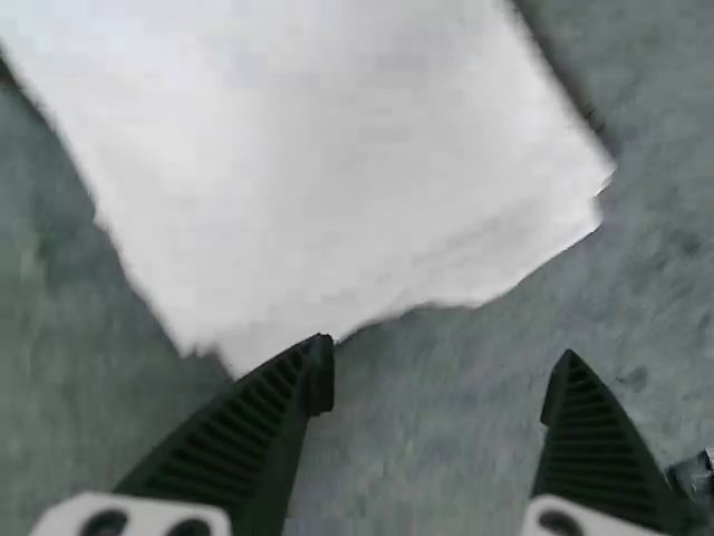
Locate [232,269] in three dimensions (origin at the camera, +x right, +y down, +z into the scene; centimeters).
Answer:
(-5.9, 0.0, 21.8)

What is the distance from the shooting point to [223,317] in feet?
0.719

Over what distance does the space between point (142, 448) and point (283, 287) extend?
0.305 feet

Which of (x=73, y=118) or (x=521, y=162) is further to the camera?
(x=521, y=162)

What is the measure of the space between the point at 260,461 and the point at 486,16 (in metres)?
0.213

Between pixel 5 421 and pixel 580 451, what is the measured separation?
0.752 feet

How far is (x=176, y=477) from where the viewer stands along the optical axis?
81mm

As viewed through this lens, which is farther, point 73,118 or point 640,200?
point 640,200

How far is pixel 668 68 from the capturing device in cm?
23.9

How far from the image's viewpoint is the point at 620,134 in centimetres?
23.7

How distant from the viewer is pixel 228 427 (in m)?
0.093

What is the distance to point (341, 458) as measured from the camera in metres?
0.232

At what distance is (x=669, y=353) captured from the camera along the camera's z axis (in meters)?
0.248

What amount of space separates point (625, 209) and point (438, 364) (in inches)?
4.53

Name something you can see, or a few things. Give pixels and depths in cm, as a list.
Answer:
- white shirt (324, 155): 21.9 cm

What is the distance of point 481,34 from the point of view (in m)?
0.225

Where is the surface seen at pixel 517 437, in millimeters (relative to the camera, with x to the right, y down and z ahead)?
(72, 81, 242)
